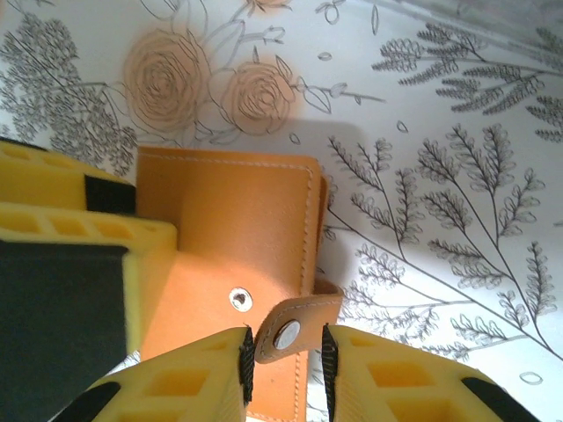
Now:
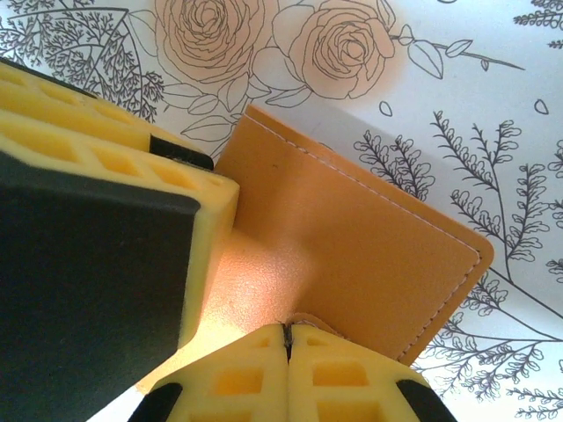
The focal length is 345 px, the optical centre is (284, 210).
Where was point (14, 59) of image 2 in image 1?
[26, 126]
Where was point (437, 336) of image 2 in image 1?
[358, 309]
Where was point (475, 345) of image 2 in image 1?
[388, 314]
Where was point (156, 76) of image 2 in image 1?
[130, 130]
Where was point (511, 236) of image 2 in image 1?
[399, 225]
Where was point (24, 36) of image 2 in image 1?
[32, 109]
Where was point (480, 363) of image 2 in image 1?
[394, 328]
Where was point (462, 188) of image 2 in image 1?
[357, 192]
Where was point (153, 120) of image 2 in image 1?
[131, 162]
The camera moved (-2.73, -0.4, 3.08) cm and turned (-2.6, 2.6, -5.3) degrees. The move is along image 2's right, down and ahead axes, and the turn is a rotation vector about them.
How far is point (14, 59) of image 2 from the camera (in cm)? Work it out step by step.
Match in image 1: (26, 126)
Lens distortion: small
Corrected for the turn = (26, 126) rotated by (2.6, -2.6, 5.3) degrees = (7, 80)
Shift in y = 80 - 59 = 21 px
Pixels from centre = 80 - 210 = -130 px
Depth = (focal length × move down - pixels from centre × move ahead) / shift = (345 × (-0.4) - (-130) × 3.08) / 21 = (-138 - (-400.4)) / 21 = 262.4 / 21 = 12.5 cm
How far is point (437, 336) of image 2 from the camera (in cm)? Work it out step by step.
Match in image 1: (358, 309)
Lens distortion: small
Corrected for the turn = (358, 309) rotated by (2.6, -2.6, 5.3) degrees = (332, 297)
Shift in x = 332 - 437 = -105 px
Pixels from centre = 332 - 284 = 48 px
Depth = (focal length × move right - pixels from centre × move ahead) / shift = (345 × (-2.73) - 48 × 3.08) / (-105) = (-941.85 - 147.84) / (-105) = -1089.69 / (-105) = 10.4 cm
